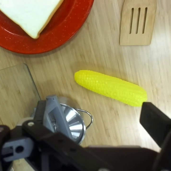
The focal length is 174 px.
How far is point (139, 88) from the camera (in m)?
0.35
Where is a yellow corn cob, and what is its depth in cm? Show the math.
Location: (111, 88)
Opposite edges: (74, 73), (146, 100)
Apparent size = sqrt((146 - 74)^2 + (100 - 73)^2) = 77 px
Real size: about 15.3 cm
Distance from the camera = focal length * real size / apparent size = 174 * 15.3 / 77 = 34.6 cm
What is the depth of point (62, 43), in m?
0.35
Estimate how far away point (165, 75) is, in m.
0.36
